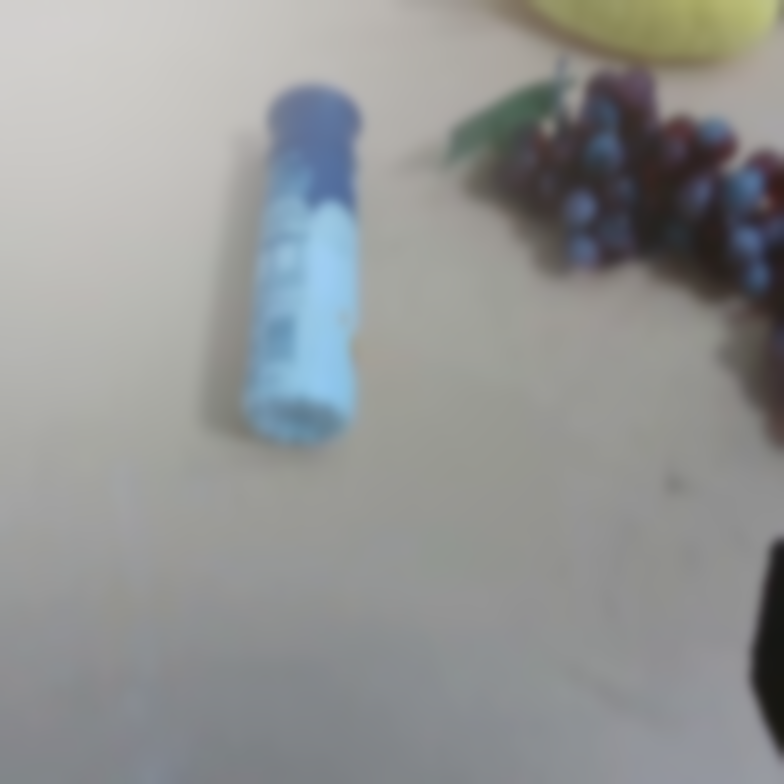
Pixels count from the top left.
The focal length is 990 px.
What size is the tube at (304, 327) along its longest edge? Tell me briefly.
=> Estimated 0.177 m.
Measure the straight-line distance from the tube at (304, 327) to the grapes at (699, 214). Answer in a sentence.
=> The distance is about 0.191 m.
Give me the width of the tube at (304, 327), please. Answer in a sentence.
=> I'd estimate 0.046 m.
